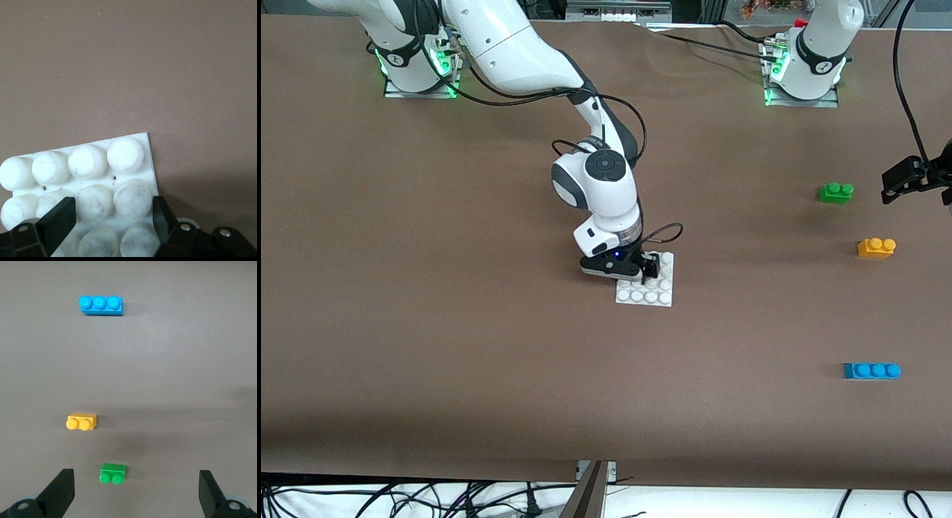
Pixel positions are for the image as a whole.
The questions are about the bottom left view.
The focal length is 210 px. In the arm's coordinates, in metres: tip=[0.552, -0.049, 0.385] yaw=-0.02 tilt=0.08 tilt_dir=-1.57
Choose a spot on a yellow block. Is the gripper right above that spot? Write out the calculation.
Yellow block: at (81, 421)
Where the gripper would land: (146, 393)
Error right in the picture ≈ -0.157 m
Error up in the picture ≈ -0.057 m
Picture right, in the arm's axes = (cos(yaw), sin(yaw)) = (cos(-0.02), sin(-0.02)) = (1.000, -0.020)
Picture up, in the arm's axes = (-sin(yaw), cos(yaw)) = (0.020, 1.000)
Move = error right × picture right + error up × picture up = -0.157 × (1.000, -0.020) + (-0.057) × (0.020, 1.000) = (-0.158, -0.054) m
Goal = tip + move = (0.552, -0.049) + (-0.158, -0.054) = (0.394, -0.103) m
Length of the move = √((-0.158)² + (-0.054)²) = 0.167 m
Lined up (within 0.02 m)? 0.167 ≥ 0.02, so no
